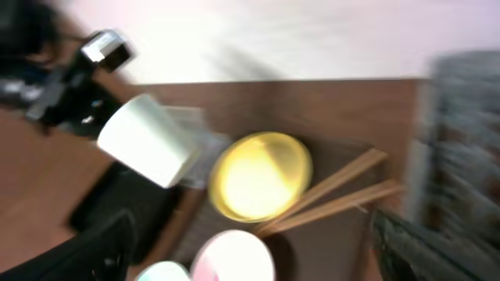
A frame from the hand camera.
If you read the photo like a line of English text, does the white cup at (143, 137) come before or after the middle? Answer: Before
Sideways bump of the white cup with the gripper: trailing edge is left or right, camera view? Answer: Right
